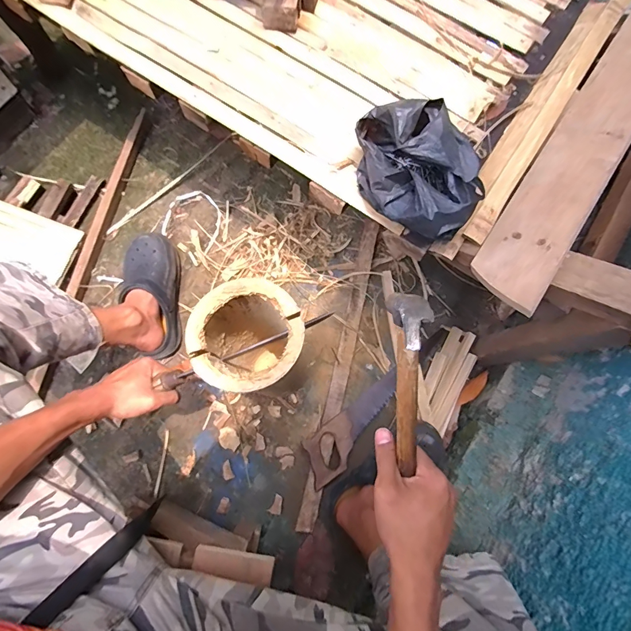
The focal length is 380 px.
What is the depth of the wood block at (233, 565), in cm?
53.7
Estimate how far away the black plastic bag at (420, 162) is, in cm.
54.6
